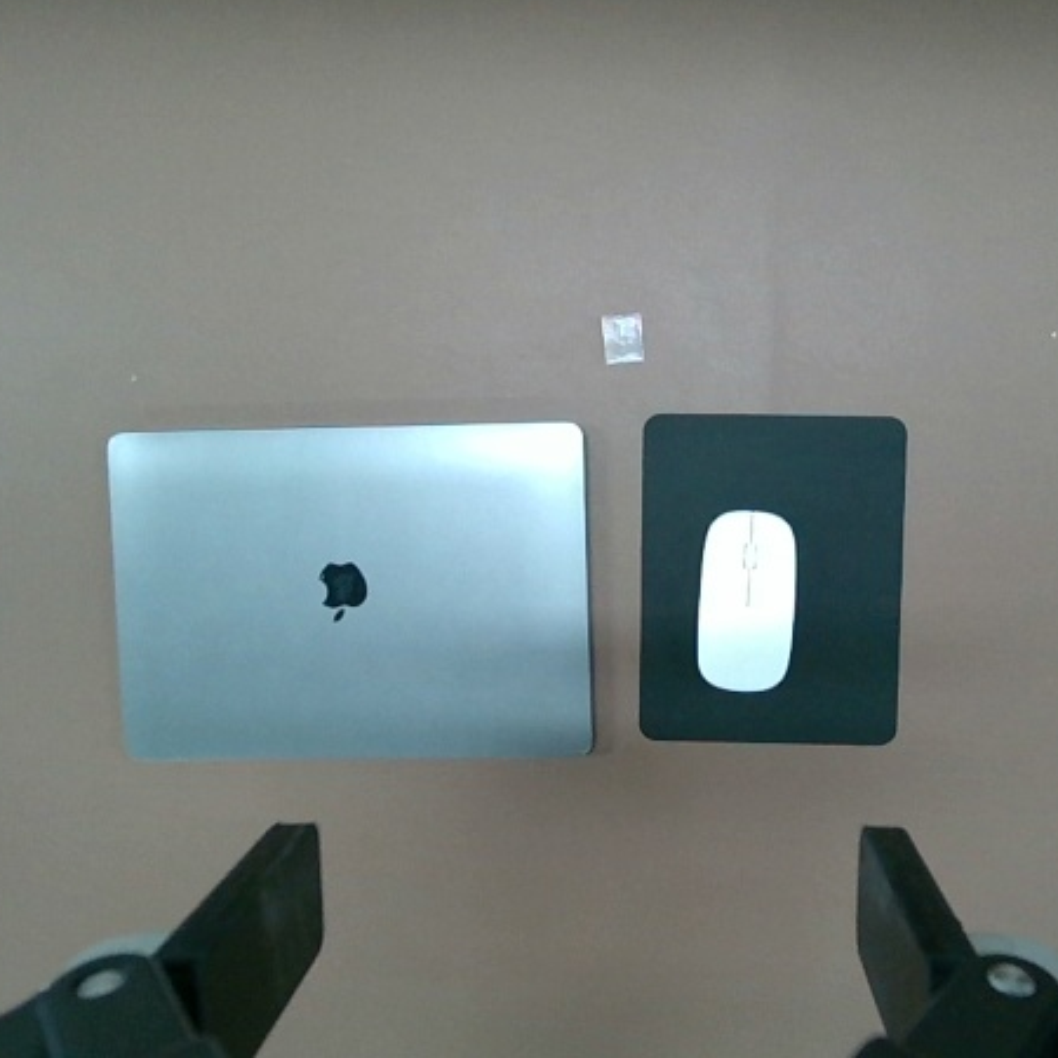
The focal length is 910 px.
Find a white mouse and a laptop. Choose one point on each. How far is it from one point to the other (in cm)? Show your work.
White mouse: pixel (748, 574), depth: about 57.4 cm
Laptop: pixel (337, 588), depth: about 57.8 cm
Offset in the image plane: about 26.1 cm
Depth offset = 57.8 - 57.4 = 0.4 cm
Straight-line distance = sqrt(offset in the image plane^2 + depth offset^2) = sqrt(26.1^2 + 0.4^2) = 26.1 cm
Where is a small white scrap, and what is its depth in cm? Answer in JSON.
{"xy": [619, 327], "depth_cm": 56.6}
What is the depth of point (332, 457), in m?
0.572
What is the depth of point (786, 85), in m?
0.551
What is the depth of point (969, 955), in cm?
11.3
